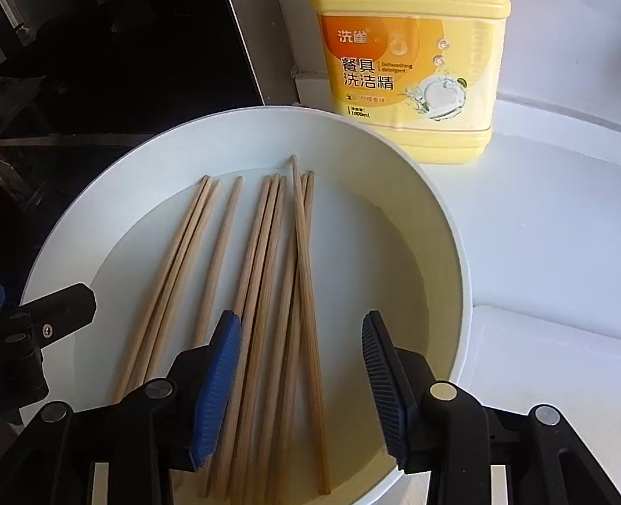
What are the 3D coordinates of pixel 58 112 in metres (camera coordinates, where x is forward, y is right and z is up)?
(0.425, -0.394, 0.216)

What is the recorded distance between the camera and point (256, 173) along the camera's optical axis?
291 mm

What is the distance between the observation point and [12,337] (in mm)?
83

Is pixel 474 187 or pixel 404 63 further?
pixel 474 187

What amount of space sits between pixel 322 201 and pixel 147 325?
6.16 inches

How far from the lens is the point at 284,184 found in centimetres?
27.8

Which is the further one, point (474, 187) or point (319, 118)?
point (474, 187)

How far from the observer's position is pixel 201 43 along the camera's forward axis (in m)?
0.262

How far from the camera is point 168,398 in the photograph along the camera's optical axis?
73 millimetres

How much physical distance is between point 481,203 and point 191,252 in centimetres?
23.2

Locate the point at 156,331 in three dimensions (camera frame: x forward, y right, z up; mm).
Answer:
(223, -104, -54)

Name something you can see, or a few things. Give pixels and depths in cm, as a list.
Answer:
- white counter [589, 239]: 22.9 cm
- yellow dish-soap bottle [409, 36]: 19.8 cm

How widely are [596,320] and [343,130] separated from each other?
23.1cm

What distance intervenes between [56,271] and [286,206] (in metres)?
0.191

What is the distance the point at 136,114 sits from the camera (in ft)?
1.228

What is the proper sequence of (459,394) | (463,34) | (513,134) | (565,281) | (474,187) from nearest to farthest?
(459,394) → (463,34) → (565,281) → (474,187) → (513,134)

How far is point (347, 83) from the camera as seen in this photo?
0.813ft

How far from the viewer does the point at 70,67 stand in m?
0.331
